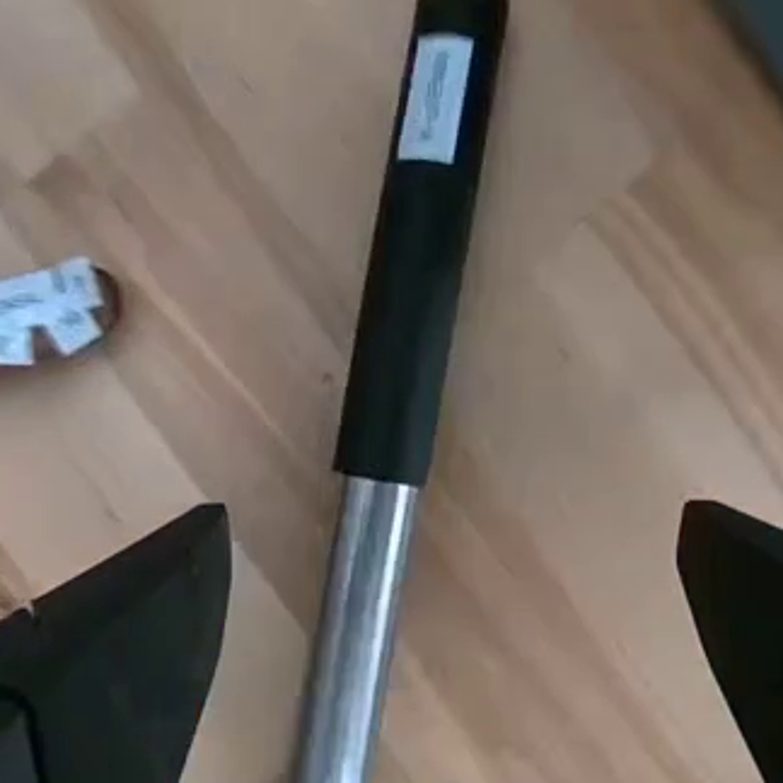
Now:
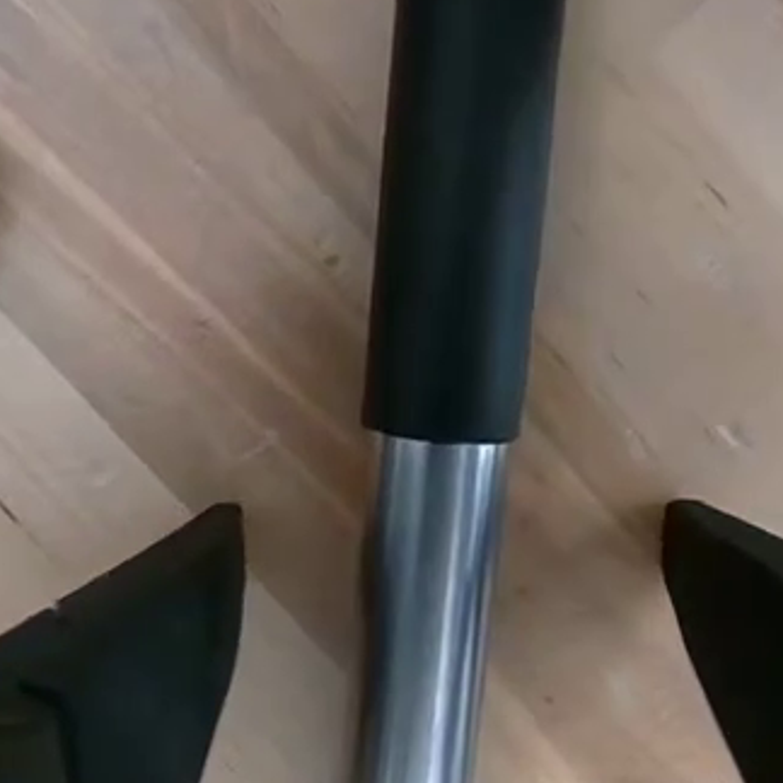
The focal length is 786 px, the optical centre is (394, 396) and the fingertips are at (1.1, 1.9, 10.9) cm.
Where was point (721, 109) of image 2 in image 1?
[570, 305]
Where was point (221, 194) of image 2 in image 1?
[264, 332]
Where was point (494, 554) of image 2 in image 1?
[408, 557]
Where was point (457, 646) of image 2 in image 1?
[380, 613]
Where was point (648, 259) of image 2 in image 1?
[522, 392]
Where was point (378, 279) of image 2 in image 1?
[349, 380]
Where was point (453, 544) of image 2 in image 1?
[382, 546]
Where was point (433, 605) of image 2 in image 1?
[367, 585]
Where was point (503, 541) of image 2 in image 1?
[415, 552]
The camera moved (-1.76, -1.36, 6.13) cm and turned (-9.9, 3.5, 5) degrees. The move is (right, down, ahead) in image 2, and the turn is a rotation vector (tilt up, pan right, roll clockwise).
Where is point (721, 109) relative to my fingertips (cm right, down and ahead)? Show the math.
In image 1: (570, 305)
Lens distortion: small
Corrected for the turn = (570, 305) rotated by (9.9, -3.5, -5) degrees = (511, 152)
Disparity in x = 511 - 721 = -210 px
Pixels from centre = 511 - 394 = 117 px
Depth = (focal length * move right - pixels from centre * move ahead) / disparity = (786 * (-1.76) - 117 * 6.13) / (-210) = (-1383.36 - 717.21) / (-210) = -2100.57 / (-210) = 10.0 cm
Right of the camera = (x - centre x) * depth / focal length = (721 - 394) * 10.0 / 786 = 4.2 cm
Down from the camera = (y - centre y) * depth / focal length = (109 - 396) * 10.0 / 786 = -3.7 cm
Offset = (right, down, depth) - fingertips = (4.2, -3.7, 10.0) - (1.1, 1.9, 10.9) = (3.1, -5.6, -0.9) cm
If I closed now, would that point be between the fingertips? no
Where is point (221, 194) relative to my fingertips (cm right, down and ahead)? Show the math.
In image 1: (264, 332)
Lens distortion: small, but the parallax is too slight for a reliable depth
Estimated depth: about 10.0 cm
Right of the camera = (x - centre x) * depth / focal length = (221 - 394) * 10.0 / 786 = -2.2 cm
Down from the camera = (y - centre y) * depth / focal length = (194 - 396) * 10.0 / 786 = -2.6 cm
Offset = (right, down, depth) - fingertips = (-2.2, -2.6, 10.0) - (1.1, 1.9, 10.9) = (-3.3, -4.5, -0.9) cm
If I closed now, would that point be between the fingertips? no
